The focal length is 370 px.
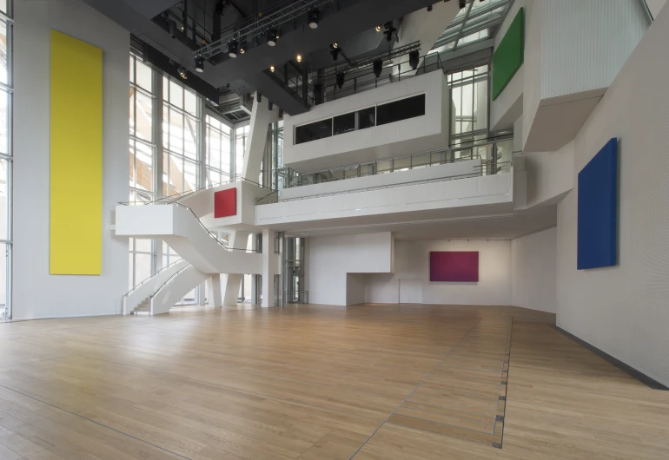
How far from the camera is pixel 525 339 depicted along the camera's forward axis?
27.2ft

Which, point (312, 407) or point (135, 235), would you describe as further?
point (135, 235)

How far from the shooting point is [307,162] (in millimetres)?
17094

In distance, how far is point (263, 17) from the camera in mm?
11477

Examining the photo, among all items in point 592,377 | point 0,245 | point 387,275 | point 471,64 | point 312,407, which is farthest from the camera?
point 387,275

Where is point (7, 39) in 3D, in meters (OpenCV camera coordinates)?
(-10.67, -6.22, 11.91)

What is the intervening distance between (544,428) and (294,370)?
3270 millimetres

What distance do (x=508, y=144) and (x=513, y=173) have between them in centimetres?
181

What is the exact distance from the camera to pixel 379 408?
3.87 metres

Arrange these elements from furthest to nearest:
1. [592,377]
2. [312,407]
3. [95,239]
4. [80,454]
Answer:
[95,239]
[592,377]
[312,407]
[80,454]

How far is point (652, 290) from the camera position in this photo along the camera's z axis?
192 inches

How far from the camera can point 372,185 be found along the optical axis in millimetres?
14492

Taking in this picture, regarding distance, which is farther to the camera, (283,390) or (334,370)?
(334,370)

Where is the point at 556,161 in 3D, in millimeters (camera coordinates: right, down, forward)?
(5879, -1829, 9672)

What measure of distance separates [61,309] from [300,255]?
34.0 feet

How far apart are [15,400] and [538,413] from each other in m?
5.67

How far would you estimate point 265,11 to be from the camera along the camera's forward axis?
1321cm

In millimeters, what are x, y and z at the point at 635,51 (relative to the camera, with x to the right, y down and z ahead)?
(4511, -2676, 5473)

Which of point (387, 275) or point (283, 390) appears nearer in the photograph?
point (283, 390)

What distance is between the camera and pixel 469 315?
13.5m

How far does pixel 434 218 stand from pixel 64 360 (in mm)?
11377

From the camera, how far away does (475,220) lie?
43.2 feet

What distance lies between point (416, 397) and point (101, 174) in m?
14.5
